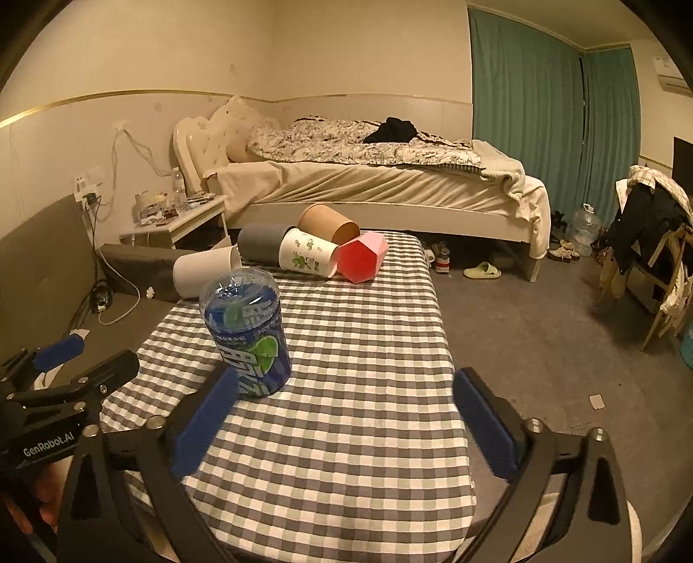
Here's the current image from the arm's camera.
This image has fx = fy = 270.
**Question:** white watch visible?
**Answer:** no

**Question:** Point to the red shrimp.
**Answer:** no red shrimp in this image

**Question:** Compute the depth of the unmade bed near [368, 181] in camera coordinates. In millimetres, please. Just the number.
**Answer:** 1219

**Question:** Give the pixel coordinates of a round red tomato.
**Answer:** no round red tomato in this image

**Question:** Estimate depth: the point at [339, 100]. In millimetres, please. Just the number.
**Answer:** 2206

